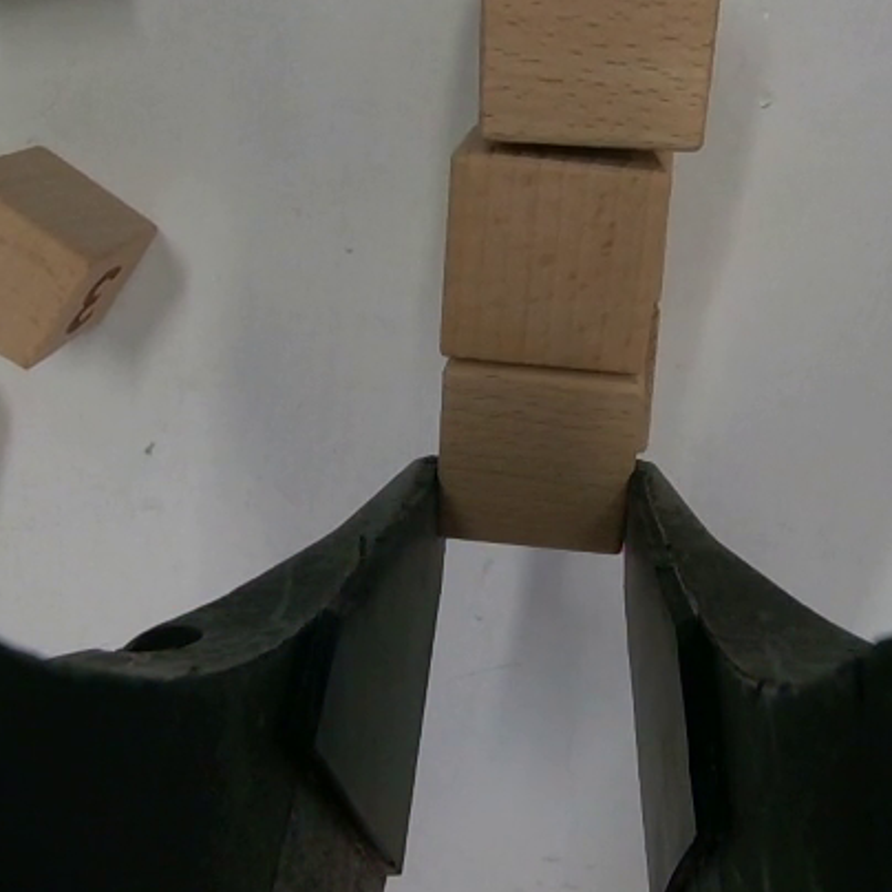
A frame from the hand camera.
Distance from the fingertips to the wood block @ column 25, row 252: 11 cm.
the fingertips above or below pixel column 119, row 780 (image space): Above.
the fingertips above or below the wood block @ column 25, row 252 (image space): Below.
